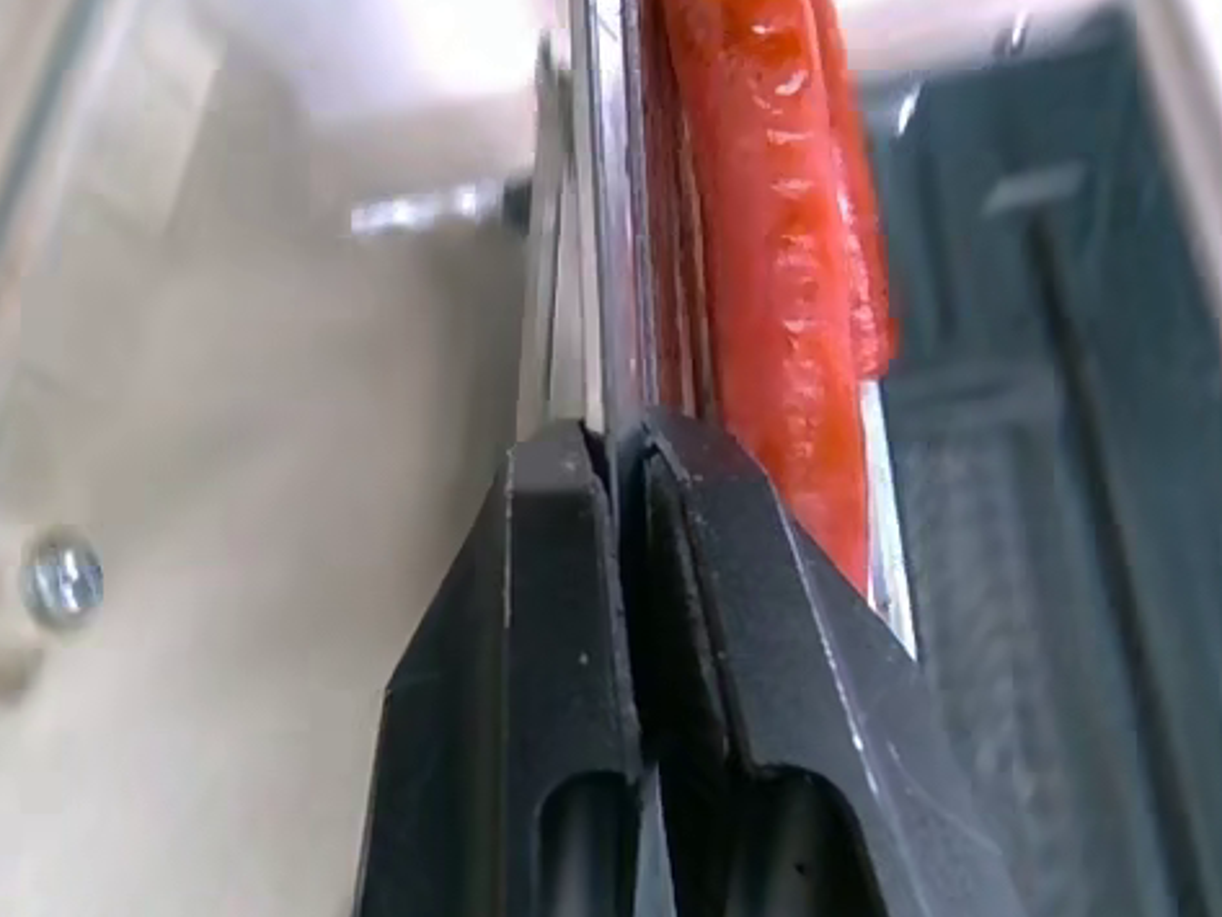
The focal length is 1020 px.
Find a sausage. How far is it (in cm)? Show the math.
Position in the image: (740, 16)
Opposite edges: (704, 243), (845, 222)
Size in pixels = sqrt((845 - 704)^2 + (243 - 222)^2) = 143 px
Actual size: about 1.5 cm
Distance from the camera = focal length * actual size / size in pixels = 1020 * 1.5 / 143 = 10.7 cm
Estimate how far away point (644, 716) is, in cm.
7.1
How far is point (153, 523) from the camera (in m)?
0.17
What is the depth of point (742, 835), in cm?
5.9
